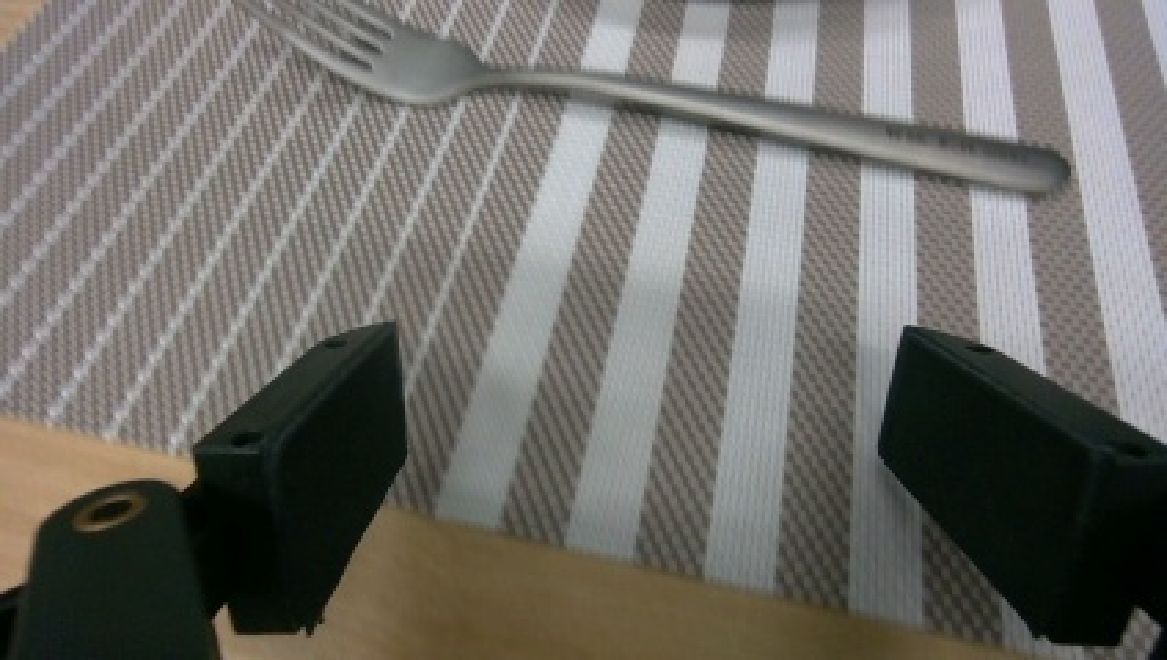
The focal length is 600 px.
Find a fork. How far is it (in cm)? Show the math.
Location: (414, 67)
Endpoints: (271, 29), (1041, 194)
Span in the image = √((1041 - 271)² + (194 - 29)²) = 787 px
Physical span ≈ 18.5 cm
Depth = focal length · physical span / span in the image = 600 · 18.5 / 787 = 14.1 cm
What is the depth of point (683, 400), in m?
0.108
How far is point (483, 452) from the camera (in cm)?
10.5
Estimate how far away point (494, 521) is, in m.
0.100
